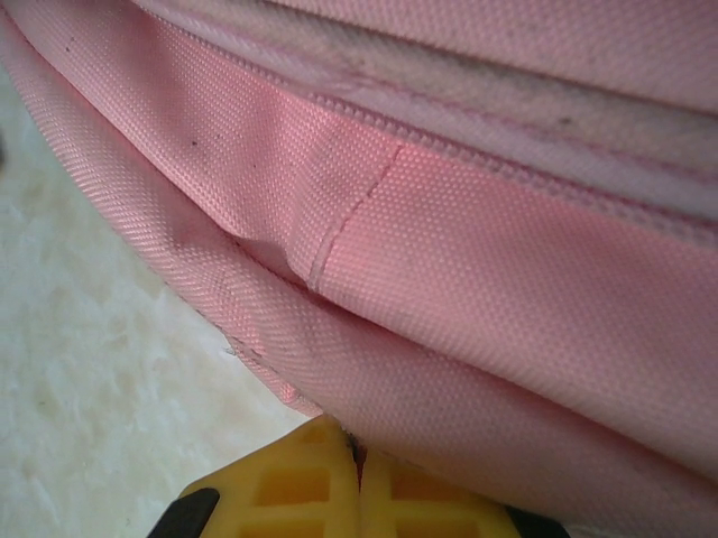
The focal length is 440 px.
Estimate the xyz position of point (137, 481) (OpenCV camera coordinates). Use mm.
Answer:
(-96, 92, 187)

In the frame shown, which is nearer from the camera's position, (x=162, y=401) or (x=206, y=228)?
(x=206, y=228)

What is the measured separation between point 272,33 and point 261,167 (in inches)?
0.81

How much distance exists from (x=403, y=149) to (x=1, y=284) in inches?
11.22

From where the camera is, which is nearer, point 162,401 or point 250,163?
point 250,163

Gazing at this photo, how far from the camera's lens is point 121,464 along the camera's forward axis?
0.631 ft

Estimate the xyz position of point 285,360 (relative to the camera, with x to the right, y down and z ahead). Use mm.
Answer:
(-11, 14, 66)

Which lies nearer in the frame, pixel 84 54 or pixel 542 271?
pixel 542 271

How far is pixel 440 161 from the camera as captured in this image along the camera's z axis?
0.063 meters

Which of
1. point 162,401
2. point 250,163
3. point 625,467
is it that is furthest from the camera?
point 162,401

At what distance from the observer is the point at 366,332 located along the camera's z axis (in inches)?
2.57

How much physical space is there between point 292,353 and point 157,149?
0.046 metres

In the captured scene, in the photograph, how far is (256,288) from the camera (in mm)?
71

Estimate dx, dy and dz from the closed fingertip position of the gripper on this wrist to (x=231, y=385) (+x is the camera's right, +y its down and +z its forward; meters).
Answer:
(-0.050, 0.008, 0.071)

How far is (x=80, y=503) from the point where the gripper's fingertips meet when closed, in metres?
0.189

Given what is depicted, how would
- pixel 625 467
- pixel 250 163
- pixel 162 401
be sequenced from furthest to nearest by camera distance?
1. pixel 162 401
2. pixel 250 163
3. pixel 625 467

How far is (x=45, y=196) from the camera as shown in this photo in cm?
23.4

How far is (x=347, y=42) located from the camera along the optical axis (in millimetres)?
63

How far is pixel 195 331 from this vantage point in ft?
0.575

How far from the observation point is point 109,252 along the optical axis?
0.671ft

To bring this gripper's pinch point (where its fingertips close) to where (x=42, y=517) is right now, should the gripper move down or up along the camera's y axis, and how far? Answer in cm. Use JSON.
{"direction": "down", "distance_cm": 8.9}

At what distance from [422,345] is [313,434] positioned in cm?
3.2

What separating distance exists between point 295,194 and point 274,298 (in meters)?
0.017

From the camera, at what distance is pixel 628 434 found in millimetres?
54

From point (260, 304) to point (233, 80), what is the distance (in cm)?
3.9

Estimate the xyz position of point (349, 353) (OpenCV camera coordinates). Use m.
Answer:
(-0.002, 0.012, 0.064)

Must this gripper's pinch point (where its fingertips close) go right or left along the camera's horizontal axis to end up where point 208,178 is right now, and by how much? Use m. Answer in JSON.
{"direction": "left", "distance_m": 0.028}
